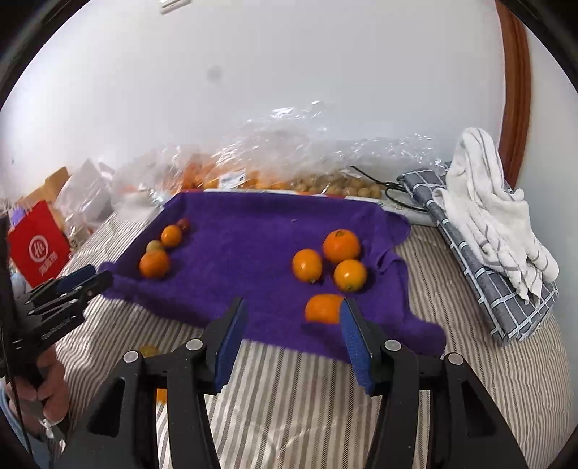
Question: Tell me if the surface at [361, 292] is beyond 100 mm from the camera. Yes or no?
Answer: yes

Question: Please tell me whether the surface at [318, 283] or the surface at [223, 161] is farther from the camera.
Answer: surface at [223, 161]

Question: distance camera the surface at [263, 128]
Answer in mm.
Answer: 394

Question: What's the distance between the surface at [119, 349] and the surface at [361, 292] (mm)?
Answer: 274

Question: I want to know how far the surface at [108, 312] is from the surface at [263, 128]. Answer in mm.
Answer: 411

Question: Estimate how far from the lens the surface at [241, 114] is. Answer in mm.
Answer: 401

